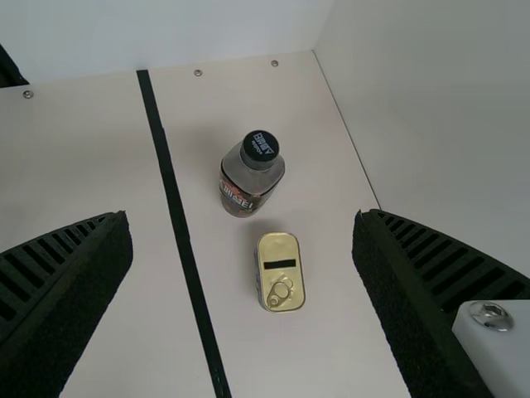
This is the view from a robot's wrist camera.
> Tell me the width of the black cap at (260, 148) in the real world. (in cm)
Roughly 3.8 cm.
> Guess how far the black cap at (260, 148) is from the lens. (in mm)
Approximately 337 mm.
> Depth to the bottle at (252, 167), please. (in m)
Roughly 0.345 m from the viewpoint.
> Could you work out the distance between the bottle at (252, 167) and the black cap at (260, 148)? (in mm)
They're about 22 mm apart.
